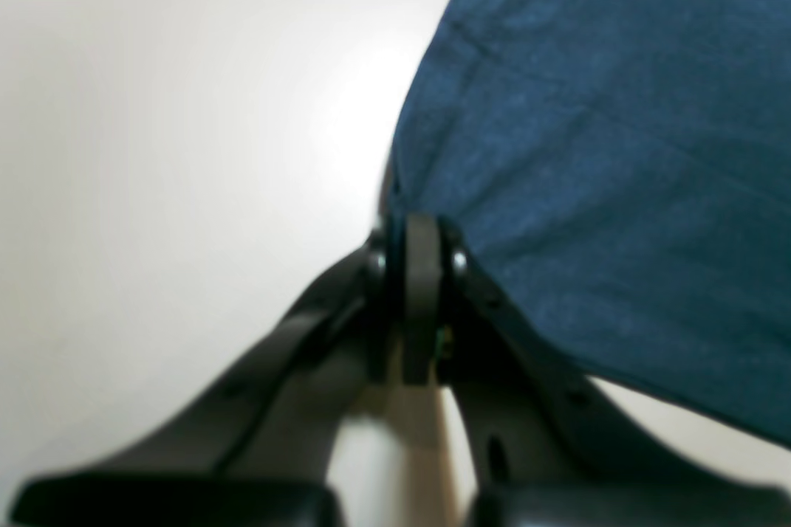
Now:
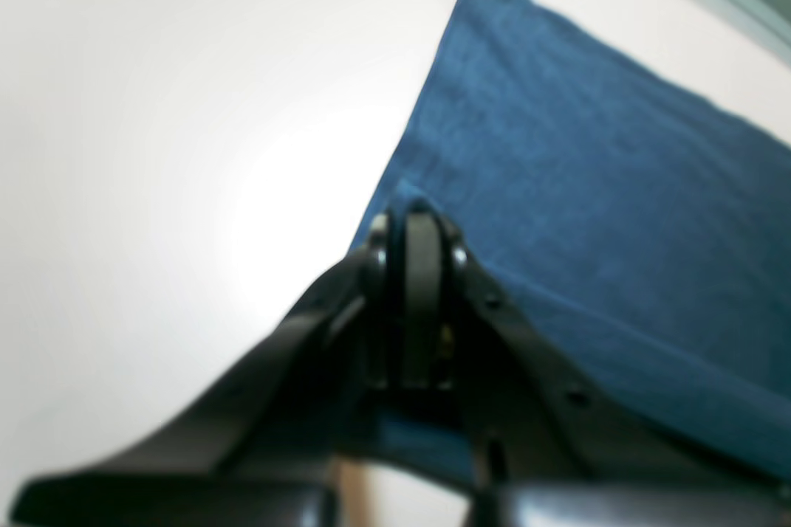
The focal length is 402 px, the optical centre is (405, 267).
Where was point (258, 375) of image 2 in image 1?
on the gripper
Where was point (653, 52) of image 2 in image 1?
out of view
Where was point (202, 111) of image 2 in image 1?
out of view
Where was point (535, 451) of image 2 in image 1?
on the gripper
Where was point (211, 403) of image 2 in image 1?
on the gripper
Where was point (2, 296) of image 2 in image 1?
out of view
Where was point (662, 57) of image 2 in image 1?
out of view
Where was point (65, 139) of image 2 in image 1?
out of view
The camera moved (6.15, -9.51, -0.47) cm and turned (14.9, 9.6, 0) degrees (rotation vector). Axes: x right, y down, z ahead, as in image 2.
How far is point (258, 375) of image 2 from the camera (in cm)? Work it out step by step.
Match in image 1: it moves with the camera, so can't triangulate
Estimated depth ≈ 6.4 cm
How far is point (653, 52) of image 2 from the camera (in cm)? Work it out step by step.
Match in image 1: out of view, so can't triangulate
Estimated depth ≈ 34.3 cm
